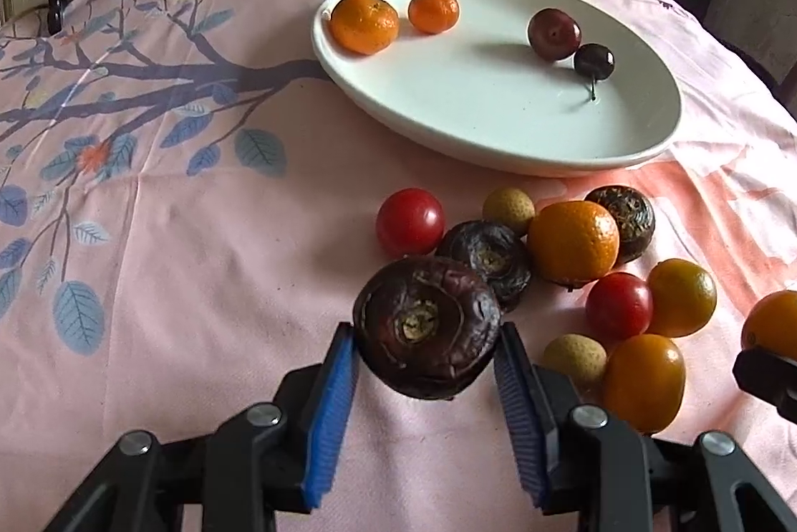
### Where would you grab the small tan fruit seen at (577, 355), its right or left side, to pull it in toward the middle of the image?
left

### Laying a cloth over one half of the frame, right or left, which half leaves the small tan fruit seen at (577, 355) covered?
right

